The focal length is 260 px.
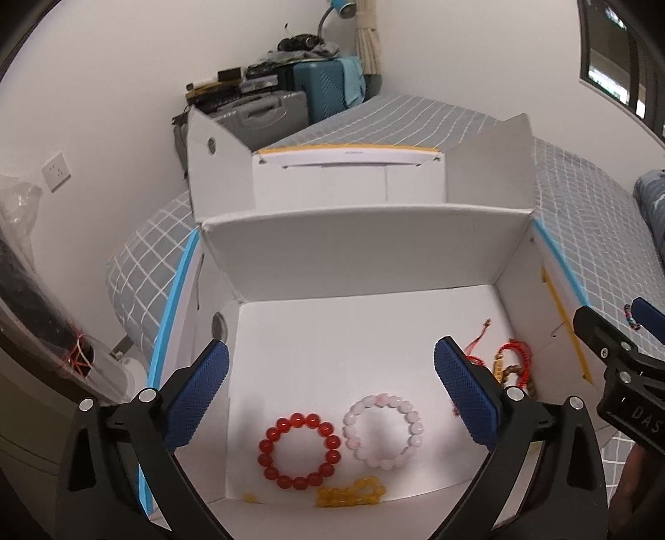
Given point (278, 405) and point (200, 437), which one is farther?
point (278, 405)

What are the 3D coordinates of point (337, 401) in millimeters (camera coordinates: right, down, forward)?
(6, 120, 216)

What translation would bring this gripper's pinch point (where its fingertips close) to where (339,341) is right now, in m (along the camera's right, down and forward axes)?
(0.010, 0.035, 0.126)

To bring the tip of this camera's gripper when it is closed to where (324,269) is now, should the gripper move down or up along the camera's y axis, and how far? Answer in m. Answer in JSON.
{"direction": "up", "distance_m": 0.038}

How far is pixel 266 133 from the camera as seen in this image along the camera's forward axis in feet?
2.383

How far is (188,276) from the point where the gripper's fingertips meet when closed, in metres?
0.122

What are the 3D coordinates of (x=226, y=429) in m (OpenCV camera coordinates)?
(-0.099, 0.149, 0.195)

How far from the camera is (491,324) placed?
256 millimetres

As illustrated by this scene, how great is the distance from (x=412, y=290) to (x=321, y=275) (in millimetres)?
112

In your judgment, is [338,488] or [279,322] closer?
[338,488]

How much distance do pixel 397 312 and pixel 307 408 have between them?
0.462 ft

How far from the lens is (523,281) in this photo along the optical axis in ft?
0.753

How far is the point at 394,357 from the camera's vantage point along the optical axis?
0.242 m

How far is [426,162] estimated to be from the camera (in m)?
0.410

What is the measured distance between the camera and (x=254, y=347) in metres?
0.254

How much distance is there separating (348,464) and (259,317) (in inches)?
7.13

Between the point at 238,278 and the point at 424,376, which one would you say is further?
the point at 238,278

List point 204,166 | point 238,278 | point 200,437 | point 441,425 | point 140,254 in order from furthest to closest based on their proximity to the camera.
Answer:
point 140,254 → point 238,278 → point 204,166 → point 441,425 → point 200,437

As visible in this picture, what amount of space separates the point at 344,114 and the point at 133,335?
0.969m

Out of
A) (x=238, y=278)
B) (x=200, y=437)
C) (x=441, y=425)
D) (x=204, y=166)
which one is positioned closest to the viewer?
(x=200, y=437)

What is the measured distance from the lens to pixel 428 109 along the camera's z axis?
86.9 cm

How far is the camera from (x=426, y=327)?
10.29 inches

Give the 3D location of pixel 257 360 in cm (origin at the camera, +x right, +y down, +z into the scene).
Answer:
(-7.5, 9.0, 24.5)

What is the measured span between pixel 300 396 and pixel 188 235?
1.044ft

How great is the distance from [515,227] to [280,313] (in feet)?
0.906

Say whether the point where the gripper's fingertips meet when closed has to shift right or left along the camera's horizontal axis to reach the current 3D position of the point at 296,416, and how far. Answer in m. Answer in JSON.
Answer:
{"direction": "left", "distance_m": 0.030}

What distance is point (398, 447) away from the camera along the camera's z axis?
0.602 ft
